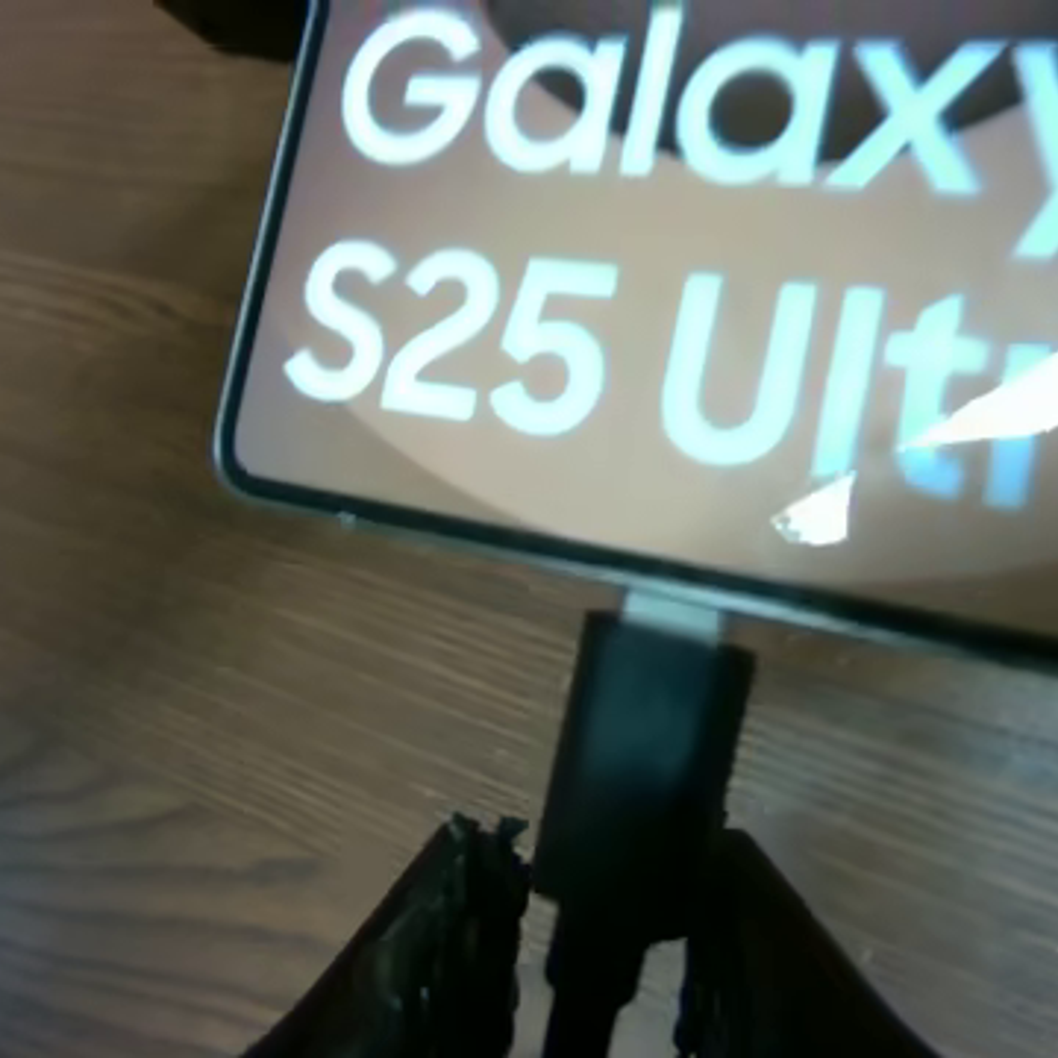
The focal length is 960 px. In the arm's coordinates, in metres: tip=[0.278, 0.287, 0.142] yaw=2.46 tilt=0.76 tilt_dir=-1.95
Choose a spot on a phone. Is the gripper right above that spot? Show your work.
Phone: pixel (859, 324)
Going straight down, the gripper lands at: (612, 875)
Offset right in the image ~ 0.028 m
Offset up in the image ~ 0.035 m
Image right, in the arm's axes = (cos(yaw), sin(yaw)) = (cos(2.46), sin(2.46)) = (-0.777, 0.630)
Image up, in the arm's axes = (-sin(yaw), cos(yaw)) = (-0.630, -0.777)
Move = offset right * image right + offset up * image up = 0.028 * (-0.777, 0.630) + 0.035 * (-0.630, -0.777) = (-0.044, -0.010) m
Target = tip + move = (0.278, 0.287) + (-0.044, -0.010) = (0.234, 0.277) m
Length of the move = sqrt((-0.044)**2 + (-0.010)**2) = 0.045 m
Lined up (within 0.02 m)? 0.045 >= 0.02, so no
